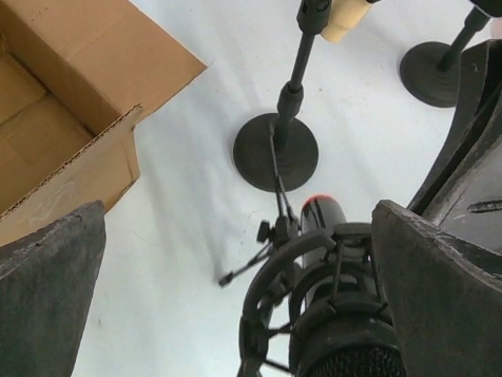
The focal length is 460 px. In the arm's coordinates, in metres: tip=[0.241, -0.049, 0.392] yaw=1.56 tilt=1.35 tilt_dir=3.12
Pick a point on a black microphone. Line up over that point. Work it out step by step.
Black microphone: pixel (347, 342)
Where the gripper would land: (229, 335)
Offset right in the image ≈ 0.038 m
Offset up in the image ≈ -0.039 m
Image right, in the arm's axes = (cos(yaw), sin(yaw)) = (cos(1.56), sin(1.56)) = (0.011, 1.000)
Image up, in the arm's axes = (-sin(yaw), cos(yaw)) = (-1.000, 0.011)
Move = offset right · image right + offset up · image up = 0.038 · (0.011, 1.000) + (-0.039) · (-1.000, 0.011) = (0.039, 0.038) m
Goal = tip + move = (0.241, -0.049) + (0.039, 0.038) = (0.280, -0.011) m
Length of the move = √(0.039² + 0.038²) = 0.054 m
Lined up to begin with (within 0.02 m)? 0.054 ≥ 0.02, so no
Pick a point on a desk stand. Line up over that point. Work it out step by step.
Desk stand: pixel (280, 148)
Where the gripper would land: (229, 335)
Offset right in the image ≈ 0.063 m
Offset up in the image ≈ 0.217 m
Image right, in the arm's axes = (cos(yaw), sin(yaw)) = (cos(1.56), sin(1.56)) = (0.011, 1.000)
Image up, in the arm's axes = (-sin(yaw), cos(yaw)) = (-1.000, 0.011)
Move = offset right · image right + offset up · image up = 0.063 · (0.011, 1.000) + 0.217 · (-1.000, 0.011) = (-0.216, 0.065) m
Goal = tip + move = (0.241, -0.049) + (-0.216, 0.065) = (0.025, 0.016) m
Length of the move = √((-0.216)² + 0.065²) = 0.226 m
Lined up to begin with (within 0.02 m)? 0.226 ≥ 0.02, so no
